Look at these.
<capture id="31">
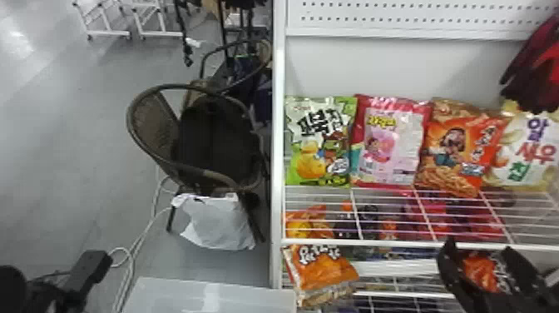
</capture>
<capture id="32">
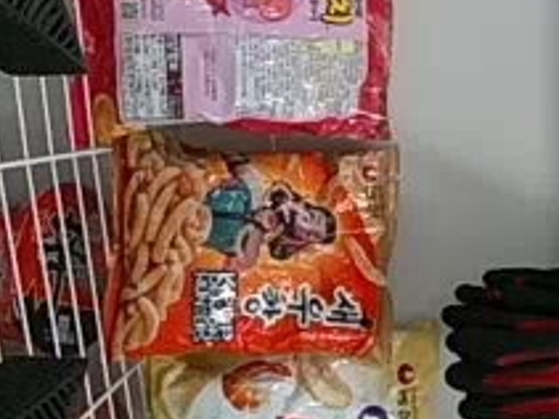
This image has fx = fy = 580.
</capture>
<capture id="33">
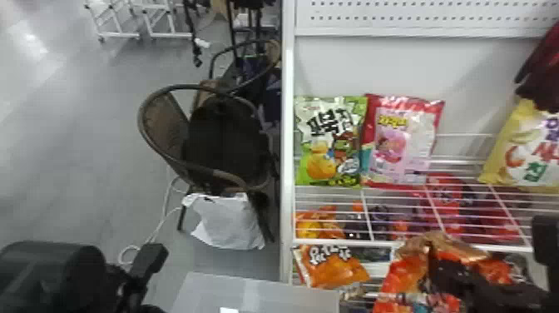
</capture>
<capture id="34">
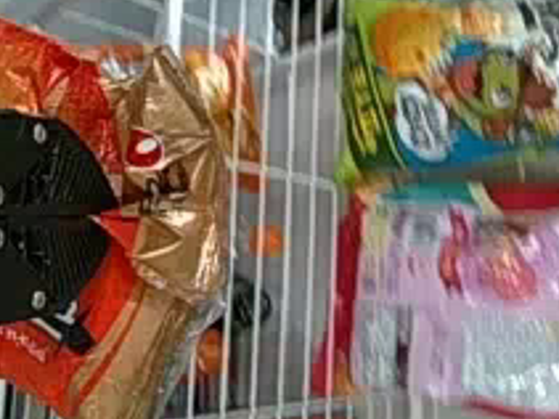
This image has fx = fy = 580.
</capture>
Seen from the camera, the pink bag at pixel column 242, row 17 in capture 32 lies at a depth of 38.0 centimeters.
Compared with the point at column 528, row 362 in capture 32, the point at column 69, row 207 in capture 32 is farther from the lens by 8.6 centimeters.
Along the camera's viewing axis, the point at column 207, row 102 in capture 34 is 54.0 centimeters out.
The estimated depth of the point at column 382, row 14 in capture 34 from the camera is 41.8 centimeters.
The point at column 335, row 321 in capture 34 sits 42.1 centimeters from the camera.
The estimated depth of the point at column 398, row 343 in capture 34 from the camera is 38.2 centimeters.
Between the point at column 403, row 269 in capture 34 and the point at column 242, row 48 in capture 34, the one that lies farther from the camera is the point at column 242, row 48 in capture 34.
